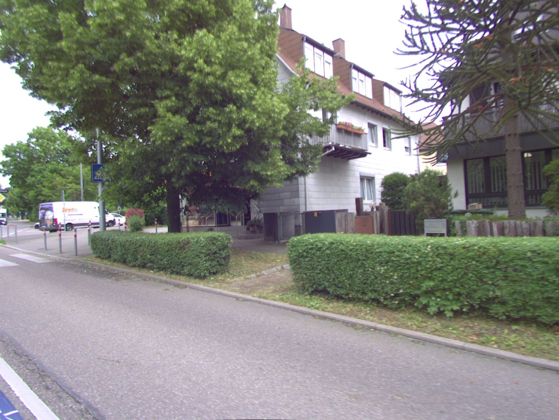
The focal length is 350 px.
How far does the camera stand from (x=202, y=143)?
7.99 metres

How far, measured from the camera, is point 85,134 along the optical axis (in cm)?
1307

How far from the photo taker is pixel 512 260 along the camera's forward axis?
4238mm

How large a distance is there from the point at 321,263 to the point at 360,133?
9.15 metres

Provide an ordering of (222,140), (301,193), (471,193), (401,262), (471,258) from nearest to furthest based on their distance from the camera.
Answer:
(471,258) < (401,262) < (222,140) < (471,193) < (301,193)

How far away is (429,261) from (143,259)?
663cm

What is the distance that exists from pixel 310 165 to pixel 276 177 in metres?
3.23

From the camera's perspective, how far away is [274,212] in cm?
1389

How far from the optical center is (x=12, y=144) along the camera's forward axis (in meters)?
49.0

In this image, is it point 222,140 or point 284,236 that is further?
point 284,236

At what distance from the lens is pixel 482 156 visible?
12.7 meters

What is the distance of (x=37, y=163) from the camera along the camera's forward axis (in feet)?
175

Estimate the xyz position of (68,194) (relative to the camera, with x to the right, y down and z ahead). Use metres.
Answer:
(-28.62, -2.06, 45.61)

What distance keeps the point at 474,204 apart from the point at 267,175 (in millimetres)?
7758

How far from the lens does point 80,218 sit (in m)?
29.1

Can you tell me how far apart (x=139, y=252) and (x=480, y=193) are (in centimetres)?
1158

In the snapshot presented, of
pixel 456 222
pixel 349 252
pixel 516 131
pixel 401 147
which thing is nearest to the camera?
pixel 349 252

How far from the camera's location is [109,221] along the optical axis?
32067 mm

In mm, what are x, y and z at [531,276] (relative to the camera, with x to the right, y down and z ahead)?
(2729, 699, 3952)

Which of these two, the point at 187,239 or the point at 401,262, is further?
the point at 187,239

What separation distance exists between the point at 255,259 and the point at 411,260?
5.28 meters

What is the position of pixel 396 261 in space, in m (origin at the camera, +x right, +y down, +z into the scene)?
(1.56, 0.67, 4.77)

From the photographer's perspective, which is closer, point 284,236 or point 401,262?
point 401,262
